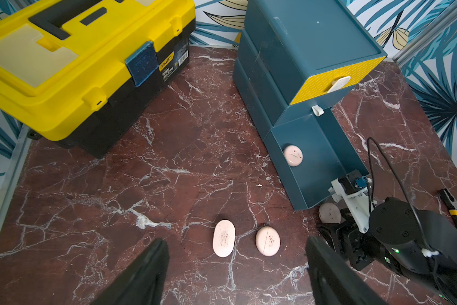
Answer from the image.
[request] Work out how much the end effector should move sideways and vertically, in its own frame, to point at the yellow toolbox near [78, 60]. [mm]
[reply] 226mm to the left; 66mm up
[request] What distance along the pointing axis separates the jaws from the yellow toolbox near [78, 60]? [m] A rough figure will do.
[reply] 0.22m
